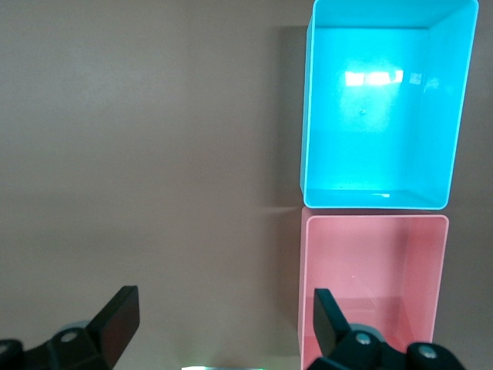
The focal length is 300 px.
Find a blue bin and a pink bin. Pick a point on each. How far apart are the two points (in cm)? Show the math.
Blue bin: at (387, 61), depth: about 54.5 cm
Pink bin: at (379, 260), depth: about 62.2 cm
Gap in the image plane: about 38.6 cm
Depth gap = 62.2 - 54.5 = 7.7 cm
Distance = sqrt(gap in the image plane^2 + depth gap^2) = sqrt(38.6^2 + 7.7^2) = 39.4 cm
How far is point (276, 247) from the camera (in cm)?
61.6
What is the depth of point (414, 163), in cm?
57.4
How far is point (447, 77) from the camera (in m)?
0.49
